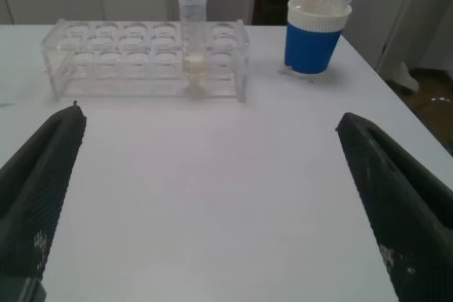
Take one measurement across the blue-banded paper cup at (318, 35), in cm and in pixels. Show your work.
Actual size ~ 6.3 cm
Edges: (287, 34), (338, 37)
Size in pixels = sqrt((338 - 287)**2 + (37 - 34)**2) = 51 px
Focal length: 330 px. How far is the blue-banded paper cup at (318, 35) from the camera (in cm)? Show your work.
Depth = focal length * actual size / size in pixels = 330 * 6.3 / 51 = 40.8 cm
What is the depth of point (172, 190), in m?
0.30
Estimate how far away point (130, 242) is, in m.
0.26
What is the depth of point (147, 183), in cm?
31.0
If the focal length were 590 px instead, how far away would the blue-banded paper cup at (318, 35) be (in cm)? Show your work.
Depth = focal length * actual size / size in pixels = 590 * 6.3 / 51 = 72.9 cm
